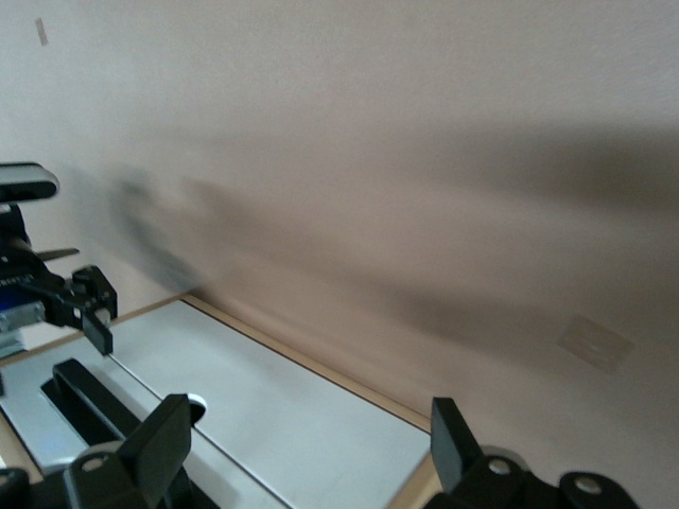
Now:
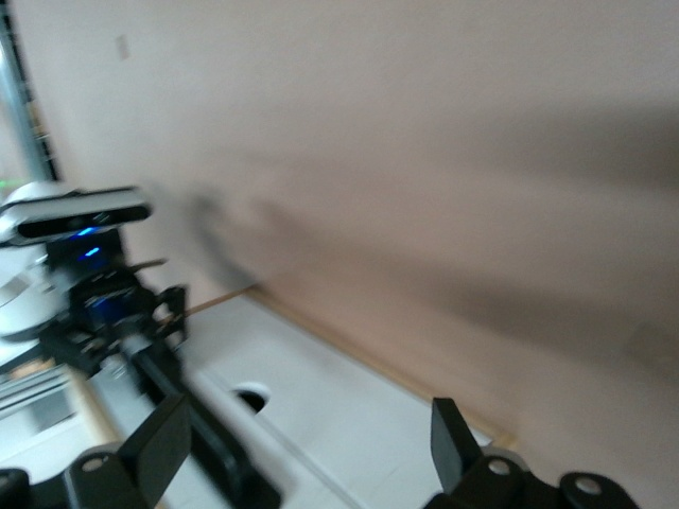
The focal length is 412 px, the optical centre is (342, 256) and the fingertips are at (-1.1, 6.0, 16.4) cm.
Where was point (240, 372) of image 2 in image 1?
[174, 381]
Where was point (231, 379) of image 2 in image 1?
[164, 388]
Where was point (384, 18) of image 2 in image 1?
[325, 12]
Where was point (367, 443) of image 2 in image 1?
[313, 450]
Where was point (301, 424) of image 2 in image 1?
[242, 434]
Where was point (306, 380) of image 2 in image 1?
[247, 387]
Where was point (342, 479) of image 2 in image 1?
[285, 489]
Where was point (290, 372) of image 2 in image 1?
[229, 380]
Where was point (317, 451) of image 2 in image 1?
[259, 460]
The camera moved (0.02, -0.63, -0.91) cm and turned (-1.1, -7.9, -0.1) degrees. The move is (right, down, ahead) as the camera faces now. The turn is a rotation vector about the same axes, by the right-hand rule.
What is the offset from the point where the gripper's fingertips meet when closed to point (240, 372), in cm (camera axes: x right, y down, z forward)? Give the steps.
Match in image 1: (174, 381)
Lens distortion: small
Corrected for the turn = (174, 381) rotated by (1.1, 7.9, 0.1) degrees = (238, 367)
Parallax in y = 367 − 372 = -5 px, too small to triangulate
Depth by eye ≈ 35.7 cm
Right of the camera ≈ -8.9 cm
Down from the camera ≈ 10.2 cm
Offset = (right, down, depth) − fingertips = (-8.9, 10.2, 35.7) − (-1.1, 6.0, 16.4) = (-7.8, 4.2, 19.3) cm
Would the fingertips close on that exact spot? no
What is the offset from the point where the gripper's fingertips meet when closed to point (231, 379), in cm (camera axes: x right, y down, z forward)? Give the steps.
Match in image 1: (164, 388)
Lens distortion: small
Corrected for the turn = (164, 388) rotated by (1.1, 7.9, 0.1) degrees = (229, 373)
Parallax in y = 373 − 379 = -6 px, too small to triangulate
Depth by eye ≈ 34.8 cm
Right of the camera = (x − centre x) × depth / focal length = (231 − 342) × 34.8 / 412 = -9.4 cm
Down from the camera = (y − centre y) × depth / focal length = (379 − 256) × 34.8 / 412 = 10.4 cm
Offset = (right, down, depth) − fingertips = (-9.4, 10.4, 34.8) − (-1.1, 6.0, 16.4) = (-8.3, 4.4, 18.4) cm
Would the fingertips close on that exact spot? no
